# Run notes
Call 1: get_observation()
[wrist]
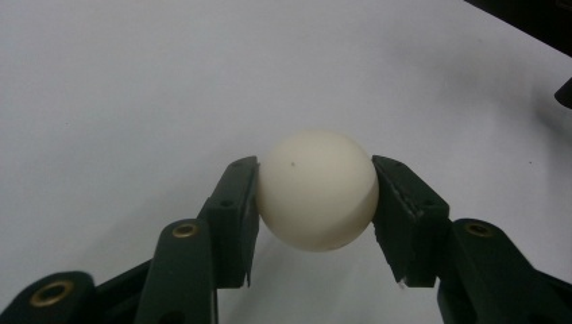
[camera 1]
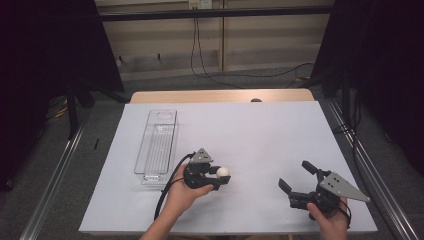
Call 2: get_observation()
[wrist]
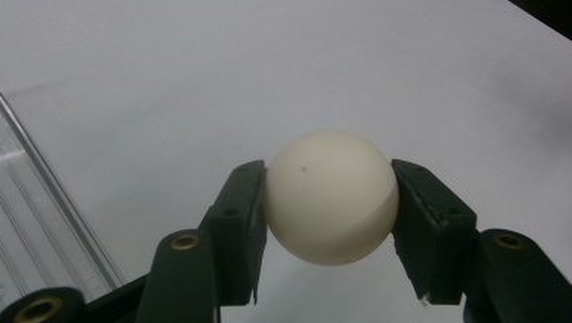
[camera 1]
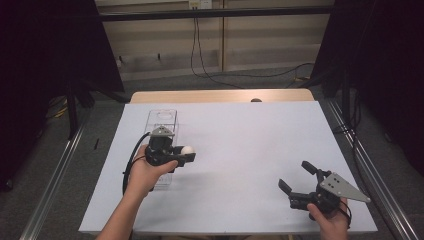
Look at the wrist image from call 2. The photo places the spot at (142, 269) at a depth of 7.1 in.
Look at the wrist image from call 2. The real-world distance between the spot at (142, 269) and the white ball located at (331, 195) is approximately 6.0 in.
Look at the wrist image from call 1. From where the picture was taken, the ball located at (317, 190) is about 2.9 in away.
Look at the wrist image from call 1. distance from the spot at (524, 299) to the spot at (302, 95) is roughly 7.1 in
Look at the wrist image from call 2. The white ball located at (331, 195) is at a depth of 2.7 in.
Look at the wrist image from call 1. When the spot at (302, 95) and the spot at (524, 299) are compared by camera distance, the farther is the spot at (302, 95).
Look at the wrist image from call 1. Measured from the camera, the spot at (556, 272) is 6.9 in away.
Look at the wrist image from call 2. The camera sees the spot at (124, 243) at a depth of 7.3 in.
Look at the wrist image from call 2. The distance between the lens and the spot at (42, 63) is 9.4 in.
